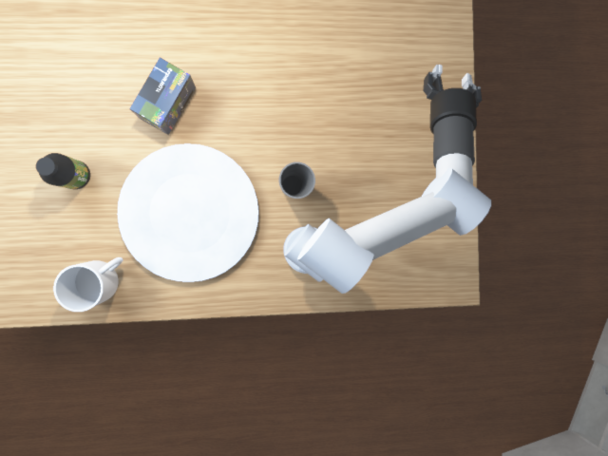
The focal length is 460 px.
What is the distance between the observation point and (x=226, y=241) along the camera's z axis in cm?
90.9

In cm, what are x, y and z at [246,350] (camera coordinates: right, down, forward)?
(-20.7, 44.0, 165.7)

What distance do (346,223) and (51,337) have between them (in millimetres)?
1216

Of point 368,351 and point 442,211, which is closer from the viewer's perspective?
point 442,211

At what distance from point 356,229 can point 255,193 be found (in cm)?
33.5

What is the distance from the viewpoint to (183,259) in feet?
2.953

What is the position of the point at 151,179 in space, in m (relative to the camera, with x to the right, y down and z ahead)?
(-0.295, -0.095, 0.891)

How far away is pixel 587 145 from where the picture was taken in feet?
5.874

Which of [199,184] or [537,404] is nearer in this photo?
[199,184]

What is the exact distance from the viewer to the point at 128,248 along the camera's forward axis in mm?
880

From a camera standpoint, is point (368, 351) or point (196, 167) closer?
point (196, 167)

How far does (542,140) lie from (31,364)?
6.662 feet

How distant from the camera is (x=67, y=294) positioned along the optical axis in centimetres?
84.0

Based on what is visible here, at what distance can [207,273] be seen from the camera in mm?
898

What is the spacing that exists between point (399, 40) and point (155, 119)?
0.518 metres

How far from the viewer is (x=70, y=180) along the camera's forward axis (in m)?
0.811

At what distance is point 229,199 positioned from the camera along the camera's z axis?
0.912 metres
